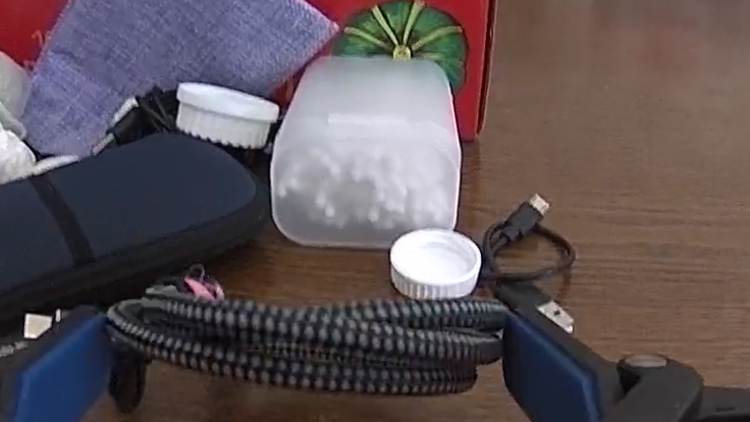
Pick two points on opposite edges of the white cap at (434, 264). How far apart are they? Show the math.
True size ≈ 3.0 cm
Edges: (390, 264), (481, 264)
Apparent size = 481 - 390 = 91 px
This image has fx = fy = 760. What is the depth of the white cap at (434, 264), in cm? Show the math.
Depth = focal length × true size / apparent size = 760 × 3.0 / 91 = 25.1 cm
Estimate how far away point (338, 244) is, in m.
0.267
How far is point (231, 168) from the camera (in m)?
0.268
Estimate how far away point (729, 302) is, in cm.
23.1
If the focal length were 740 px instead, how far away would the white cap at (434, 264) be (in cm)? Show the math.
Depth = focal length × true size / apparent size = 740 × 3.0 / 91 = 24.4 cm
